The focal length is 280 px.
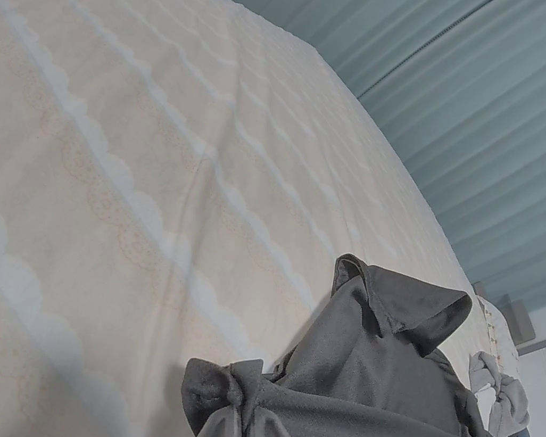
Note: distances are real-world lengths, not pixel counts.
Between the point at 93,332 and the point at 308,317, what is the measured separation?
0.144 meters

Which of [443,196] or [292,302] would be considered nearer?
[292,302]

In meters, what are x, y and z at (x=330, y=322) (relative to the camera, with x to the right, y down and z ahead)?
(0.042, 0.072, 0.185)

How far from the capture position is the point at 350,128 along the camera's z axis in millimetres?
650

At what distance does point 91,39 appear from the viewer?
0.184 metres

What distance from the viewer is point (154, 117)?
0.611 feet

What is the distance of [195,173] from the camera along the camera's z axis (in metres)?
0.186

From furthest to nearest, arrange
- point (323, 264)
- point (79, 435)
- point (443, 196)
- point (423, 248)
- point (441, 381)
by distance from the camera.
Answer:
point (443, 196), point (423, 248), point (441, 381), point (323, 264), point (79, 435)

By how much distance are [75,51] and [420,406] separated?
0.460 meters

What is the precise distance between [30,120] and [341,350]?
0.788ft

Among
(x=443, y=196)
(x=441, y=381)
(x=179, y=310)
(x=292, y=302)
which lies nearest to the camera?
(x=179, y=310)

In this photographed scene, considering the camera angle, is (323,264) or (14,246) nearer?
(14,246)

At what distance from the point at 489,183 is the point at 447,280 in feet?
3.171

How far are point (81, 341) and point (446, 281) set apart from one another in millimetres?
824

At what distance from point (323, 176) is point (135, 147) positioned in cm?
23.8

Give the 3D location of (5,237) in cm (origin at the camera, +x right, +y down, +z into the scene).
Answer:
(-10.8, 0.2, 8.3)

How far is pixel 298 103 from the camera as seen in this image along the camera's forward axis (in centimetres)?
44.5

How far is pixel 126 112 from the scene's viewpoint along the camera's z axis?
169 mm

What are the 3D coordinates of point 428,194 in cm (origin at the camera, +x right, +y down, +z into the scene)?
(86.7, -15.9, 147.0)

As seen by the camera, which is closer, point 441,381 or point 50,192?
point 50,192

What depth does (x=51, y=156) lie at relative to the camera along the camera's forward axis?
0.116 meters

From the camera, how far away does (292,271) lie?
20.7cm

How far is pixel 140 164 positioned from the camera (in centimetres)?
15.6
